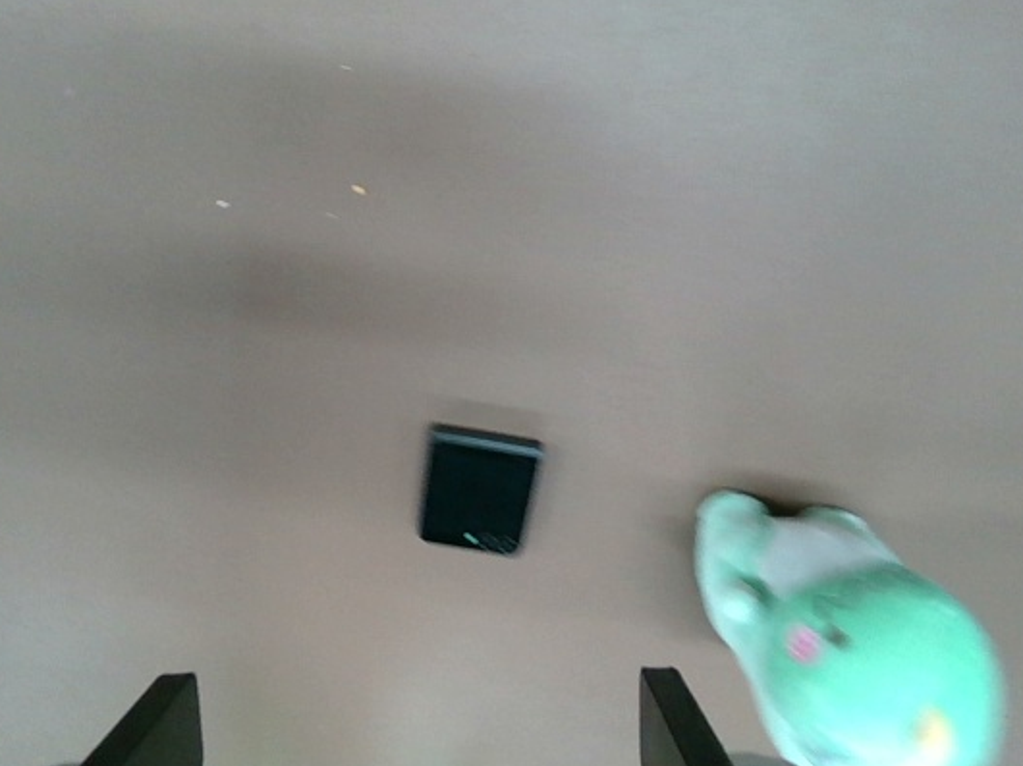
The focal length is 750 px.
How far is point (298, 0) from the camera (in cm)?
38.2
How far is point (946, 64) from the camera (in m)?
0.370
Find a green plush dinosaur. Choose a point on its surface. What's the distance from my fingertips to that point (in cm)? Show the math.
Where the fingertips would meet: at (420, 683), depth ≈ 16.4 cm
Green plush dinosaur: at (871, 668), depth ≈ 32.7 cm
Forward = object depth - fingertip depth = 32.7 - 16.4 = 16.3 cm
Right of the fingertips ≈ 18.8 cm
Down from the fingertips ≈ 5.4 cm
Straight-line distance = √(forward² + right² + down²) = √(16.3² + 18.8² + 5.4²) = 25.5 cm
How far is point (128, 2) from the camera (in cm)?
38.8
